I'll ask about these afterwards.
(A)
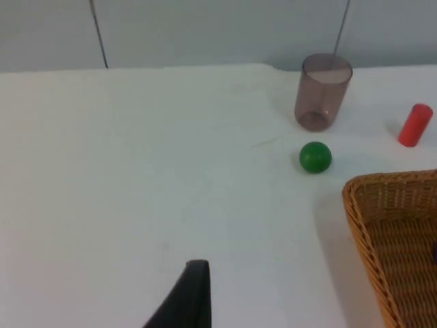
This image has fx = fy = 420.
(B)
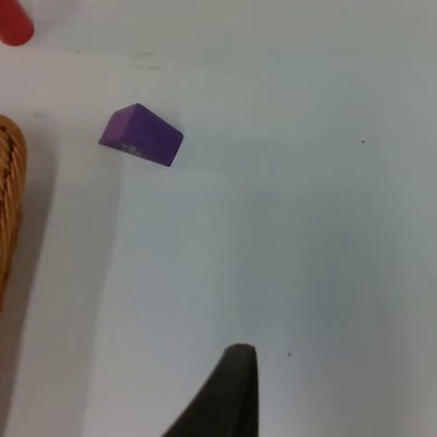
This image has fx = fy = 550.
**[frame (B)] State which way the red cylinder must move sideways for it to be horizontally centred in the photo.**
Right

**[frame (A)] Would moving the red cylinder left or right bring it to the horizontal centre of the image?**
Left

